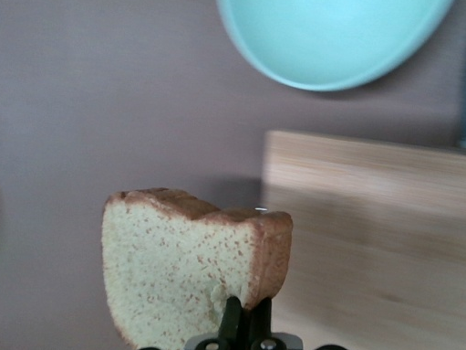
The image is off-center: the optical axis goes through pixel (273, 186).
Operator: so where's the plain light-brown bread slice relative to the camera? x, y, z please, in inches, axes x right, y up, z backward.
Robot: (-1.7, -1.3, -6.6)
